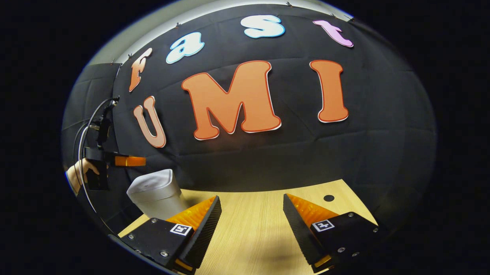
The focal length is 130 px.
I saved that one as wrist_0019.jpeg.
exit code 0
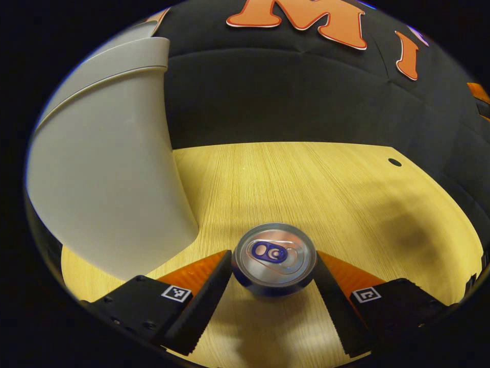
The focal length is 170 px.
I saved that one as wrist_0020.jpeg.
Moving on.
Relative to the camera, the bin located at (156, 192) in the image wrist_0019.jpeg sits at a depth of 0.391 meters.
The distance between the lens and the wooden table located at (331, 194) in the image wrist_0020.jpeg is 0.310 meters.
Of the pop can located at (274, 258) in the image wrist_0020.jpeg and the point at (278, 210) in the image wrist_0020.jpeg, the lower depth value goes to the pop can located at (274, 258) in the image wrist_0020.jpeg.
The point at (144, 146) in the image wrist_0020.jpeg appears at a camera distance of 0.129 meters.
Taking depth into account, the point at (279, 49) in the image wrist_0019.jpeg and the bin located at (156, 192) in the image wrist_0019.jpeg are 0.917 meters apart.
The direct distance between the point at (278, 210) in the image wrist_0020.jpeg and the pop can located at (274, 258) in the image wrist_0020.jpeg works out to 0.184 meters.
